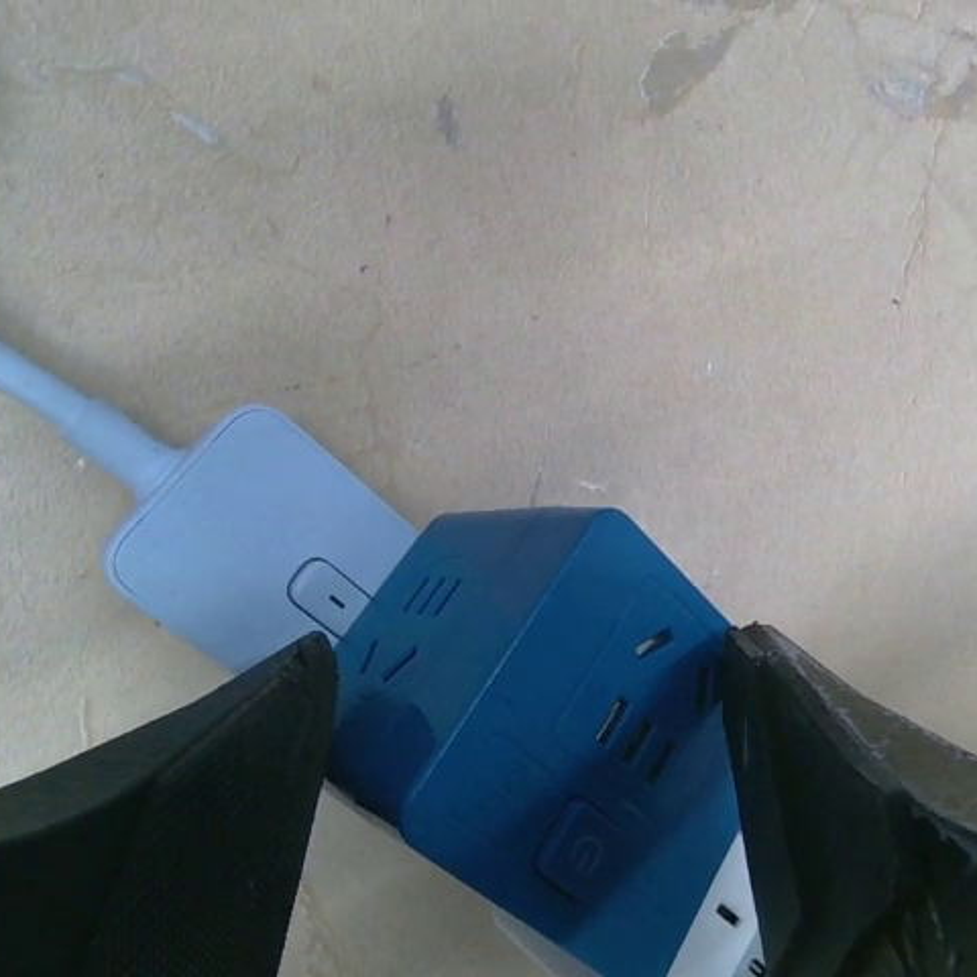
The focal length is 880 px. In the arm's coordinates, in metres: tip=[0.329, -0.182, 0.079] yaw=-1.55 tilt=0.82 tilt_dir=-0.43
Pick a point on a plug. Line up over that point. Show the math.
Plug: pixel (530, 737)
Where the gripper would land: (542, 639)
Error right in the picture ≈ -0.009 m
Error up in the picture ≈ -0.009 m
Picture right, in the arm's axes = (cos(yaw), sin(yaw)) = (cos(-1.55), sin(-1.55)) = (0.021, -1.000)
Picture up, in the arm's axes = (-sin(yaw), cos(yaw)) = (1.000, 0.021)
Move = error right × picture right + error up × picture up = -0.009 × (0.021, -1.000) + (-0.009) × (1.000, 0.021) = (-0.009, 0.009) m
Target = tip + move = (0.329, -0.182) + (-0.009, 0.009) = (0.320, -0.173) m
Distance to move = √((-0.009)² + 0.009²) = 0.013 m
Lined up to begin with (within 0.02 m)? 0.013 < 0.02, so yes
